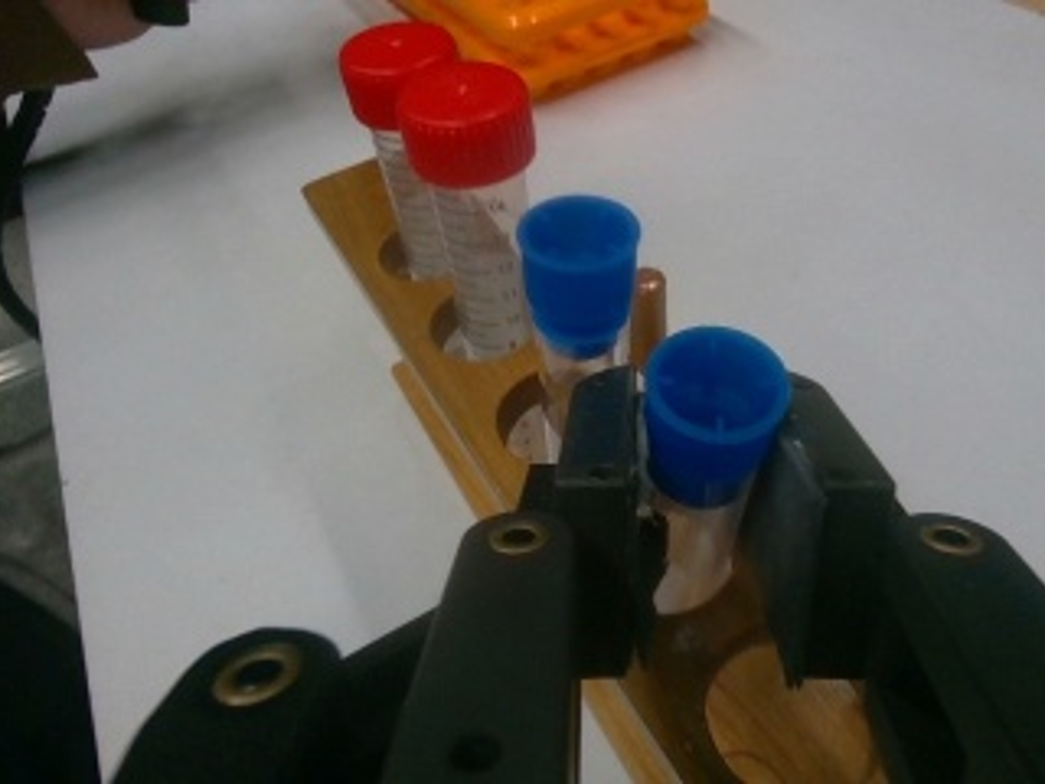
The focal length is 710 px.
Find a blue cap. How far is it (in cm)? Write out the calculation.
Pixel: (579, 233)
Edge pixels: (578, 197), (578, 357)
Span in the image = 357 − 197 = 160 px
Real span ≈ 1.9 cm
Distance = focal length × real span / span in the image = 710 × 1.9 / 160 = 8.4 cm
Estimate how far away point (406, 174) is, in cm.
13.1
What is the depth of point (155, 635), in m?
0.199
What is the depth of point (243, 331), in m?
0.275
